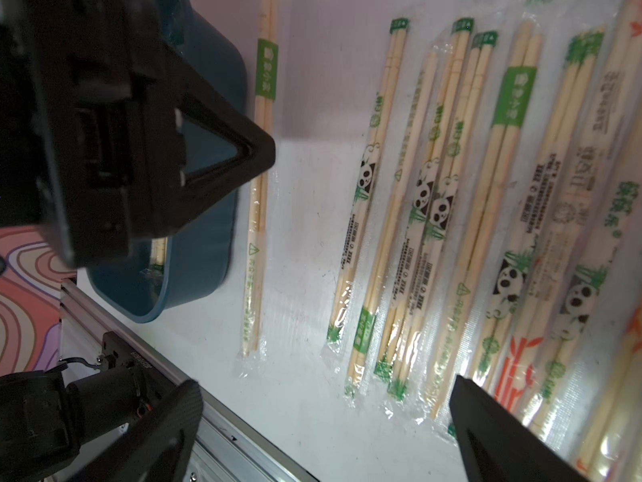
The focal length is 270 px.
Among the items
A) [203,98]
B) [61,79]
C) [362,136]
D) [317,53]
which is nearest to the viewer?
[61,79]

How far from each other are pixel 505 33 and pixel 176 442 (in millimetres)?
216

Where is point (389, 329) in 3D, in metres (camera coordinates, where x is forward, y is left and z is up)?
(0.172, -0.044, -0.053)

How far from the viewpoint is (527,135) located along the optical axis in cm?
13.2

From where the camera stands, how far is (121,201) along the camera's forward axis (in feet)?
0.264

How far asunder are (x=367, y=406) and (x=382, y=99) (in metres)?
0.192

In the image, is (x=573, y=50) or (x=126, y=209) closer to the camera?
(x=126, y=209)

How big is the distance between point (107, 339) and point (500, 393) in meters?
0.472

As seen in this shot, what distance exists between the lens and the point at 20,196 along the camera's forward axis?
0.083 m

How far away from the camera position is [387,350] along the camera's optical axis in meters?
0.174

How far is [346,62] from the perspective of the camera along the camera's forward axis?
0.191 m

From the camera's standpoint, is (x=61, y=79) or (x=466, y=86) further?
(x=466, y=86)

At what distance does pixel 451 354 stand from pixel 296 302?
116 millimetres

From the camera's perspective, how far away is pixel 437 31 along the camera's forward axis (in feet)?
0.518

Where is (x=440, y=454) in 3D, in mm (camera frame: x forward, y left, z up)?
(158, -72, -119)

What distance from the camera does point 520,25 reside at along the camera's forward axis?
5.33 inches

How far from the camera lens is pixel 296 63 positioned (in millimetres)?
216
